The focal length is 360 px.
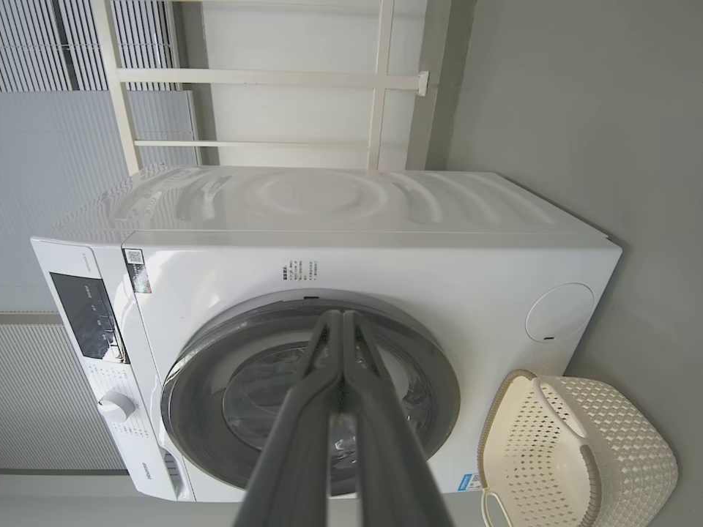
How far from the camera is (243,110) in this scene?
105.7 centimetres

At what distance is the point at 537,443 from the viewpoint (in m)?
0.631

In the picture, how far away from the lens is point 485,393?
0.594 m

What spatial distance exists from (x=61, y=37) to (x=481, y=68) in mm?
1201

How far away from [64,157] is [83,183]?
0.318ft

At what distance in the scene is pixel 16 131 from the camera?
1069mm

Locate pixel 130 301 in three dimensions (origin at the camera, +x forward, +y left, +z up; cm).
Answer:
(44.6, 28.6, -5.0)

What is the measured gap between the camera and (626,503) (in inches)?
15.26

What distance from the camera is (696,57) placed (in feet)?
1.301

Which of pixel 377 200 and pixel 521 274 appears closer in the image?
pixel 521 274

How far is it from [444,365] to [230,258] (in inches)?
12.37

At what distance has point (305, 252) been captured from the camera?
0.433 meters

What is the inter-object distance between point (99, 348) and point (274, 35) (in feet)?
3.097

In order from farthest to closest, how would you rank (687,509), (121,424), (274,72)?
(274,72), (121,424), (687,509)

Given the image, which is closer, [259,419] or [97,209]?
[97,209]

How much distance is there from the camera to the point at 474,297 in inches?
19.37

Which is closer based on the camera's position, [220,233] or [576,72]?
[220,233]

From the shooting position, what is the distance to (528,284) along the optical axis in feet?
1.607

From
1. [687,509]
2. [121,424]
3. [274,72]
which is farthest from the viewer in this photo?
[274,72]

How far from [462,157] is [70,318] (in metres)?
0.987

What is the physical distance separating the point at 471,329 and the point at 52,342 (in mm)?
1749

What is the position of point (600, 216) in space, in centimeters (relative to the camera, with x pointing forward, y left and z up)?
(54.6, -37.0, 7.0)

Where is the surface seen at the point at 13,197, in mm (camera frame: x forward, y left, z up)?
(1160, 1190, 234)
